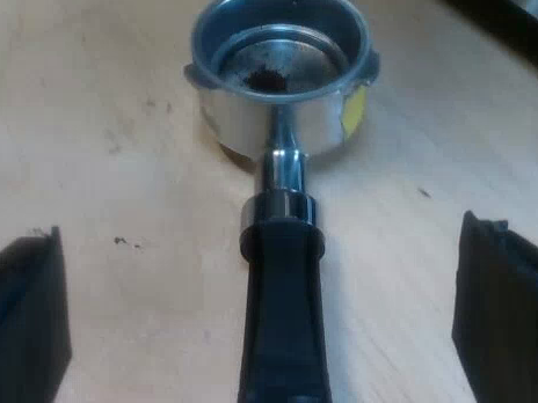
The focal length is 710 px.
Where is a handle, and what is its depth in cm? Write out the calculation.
Location: (285, 368)
Edges: (247, 311), (321, 311)
Size in the image = 321 − 247 = 74 px
Physical size ≈ 2.0 cm
Depth = focal length × physical size ÷ size in the image = 710 × 2.0 ÷ 74 = 19.2 cm
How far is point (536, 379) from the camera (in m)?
0.09
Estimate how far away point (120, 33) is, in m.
0.29
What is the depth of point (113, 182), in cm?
24.4
